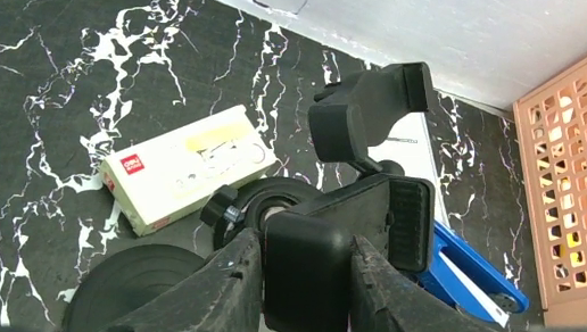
I'd like the distance from the camera to pixel (364, 305). Give it in inches.
4.3 inches
What's the as-the-crow-flies distance from pixel (456, 200) to pixel (96, 17)? Give it in inches.
14.7 inches
camera distance: pixel (96, 17) less than pixel (456, 200)?
yes
Please identify which of pixel (565, 247) and pixel (244, 321) is nearest the camera.
pixel (244, 321)
Depth order question: does pixel (504, 200) come after pixel (40, 301) going away from the camera?
yes
